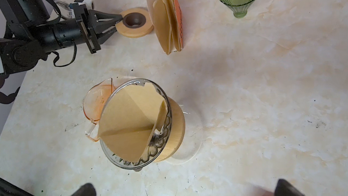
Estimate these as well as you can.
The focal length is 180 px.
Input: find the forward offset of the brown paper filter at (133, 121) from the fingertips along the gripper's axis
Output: 166 mm.
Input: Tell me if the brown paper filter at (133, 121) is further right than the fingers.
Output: No.
